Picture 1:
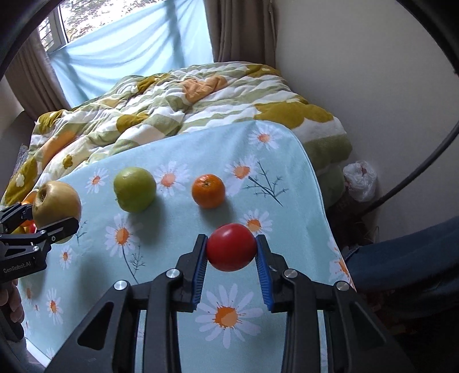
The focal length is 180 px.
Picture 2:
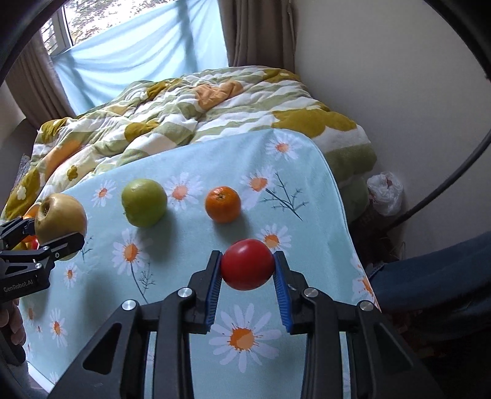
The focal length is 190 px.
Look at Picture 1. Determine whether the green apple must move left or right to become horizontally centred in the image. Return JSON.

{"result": "right"}

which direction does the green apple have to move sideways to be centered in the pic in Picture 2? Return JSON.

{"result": "right"}

